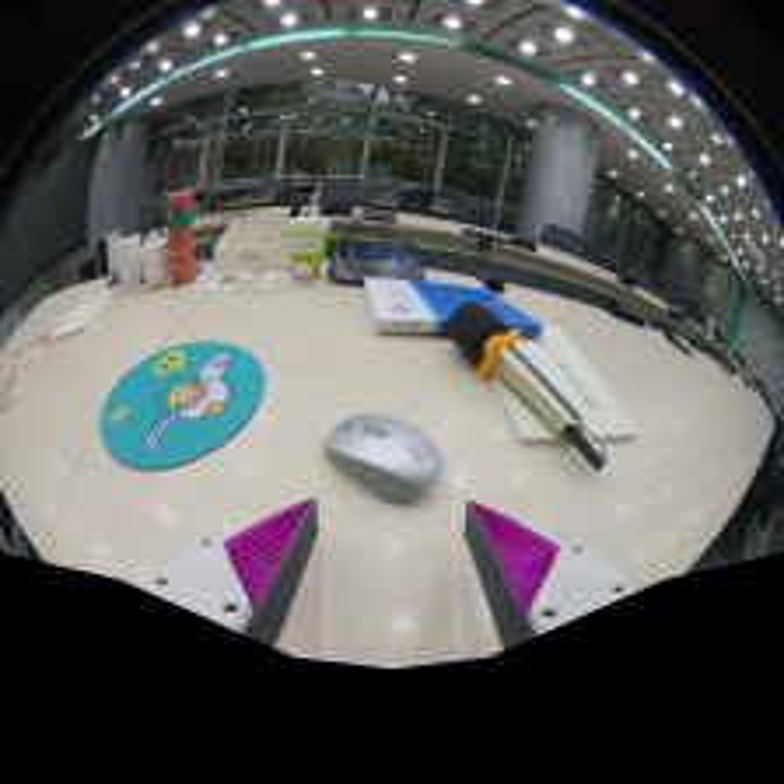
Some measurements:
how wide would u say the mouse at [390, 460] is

Around 0.06 m

